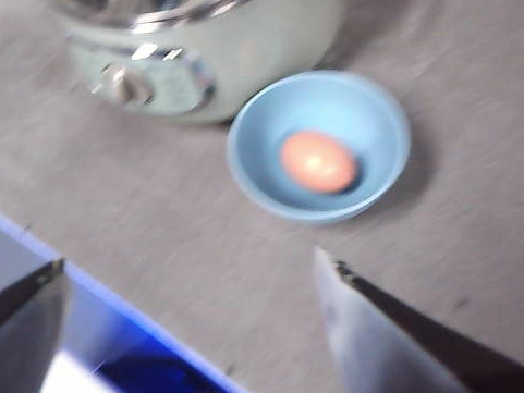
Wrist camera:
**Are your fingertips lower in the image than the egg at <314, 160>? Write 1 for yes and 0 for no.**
1.

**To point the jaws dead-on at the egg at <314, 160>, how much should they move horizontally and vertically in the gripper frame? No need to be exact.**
To center the egg at <314, 160> on the tool axis, the gripper moves 9 cm to the right and 5 cm down.

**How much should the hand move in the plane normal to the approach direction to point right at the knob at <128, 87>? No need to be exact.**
Translate 5 cm to the left and 0 cm up.

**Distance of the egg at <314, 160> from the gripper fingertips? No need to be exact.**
About 24 cm straight-line.

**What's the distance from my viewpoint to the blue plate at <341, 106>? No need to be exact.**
Around 38 cm.

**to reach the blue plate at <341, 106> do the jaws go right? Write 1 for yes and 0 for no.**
1

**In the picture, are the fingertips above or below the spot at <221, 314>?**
In the picture, the fingertips are above the spot at <221, 314>.

